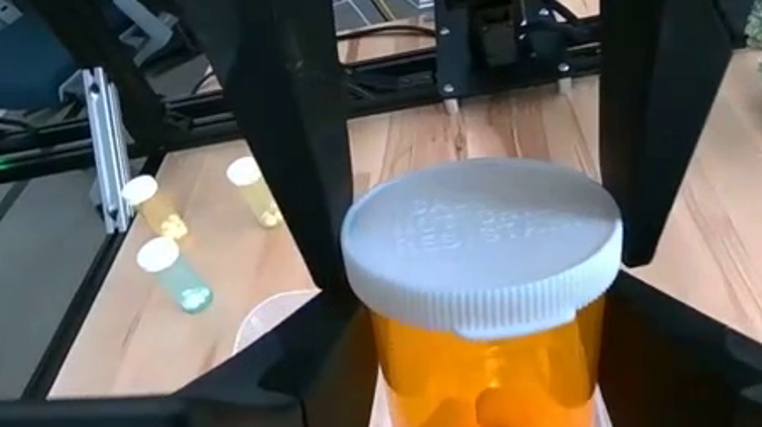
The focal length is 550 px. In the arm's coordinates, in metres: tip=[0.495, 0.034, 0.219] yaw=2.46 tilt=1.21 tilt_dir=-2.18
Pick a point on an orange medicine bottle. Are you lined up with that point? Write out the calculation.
Orange medicine bottle: pixel (484, 238)
Where the gripper would land if it went straight down: (490, 282)
Gap right in the picture ≈ 0.002 m
Gap up in the picture ≈ -0.012 m, ignoring height (the point only appears above the landing spot because of the viewpoint)
Picture right, in the arm's axes = (cos(yaw), sin(yaw)) = (cos(2.46), sin(2.46)) = (-0.777, 0.630)
Picture up, in the arm's axes = (-sin(yaw), cos(yaw)) = (-0.630, -0.777)
Move = gap right × picture right + gap up × picture up = 0.002 × (-0.777, 0.630) + (-0.012) × (-0.630, -0.777) = (0.006, 0.011) m
New position = tip + move = (0.495, 0.034) + (0.006, 0.011) = (0.501, 0.045) m
Length of the move = √(0.006² + 0.011²) = 0.013 m
Lined up (within 0.02 m)? 0.013 < 0.02, so yes
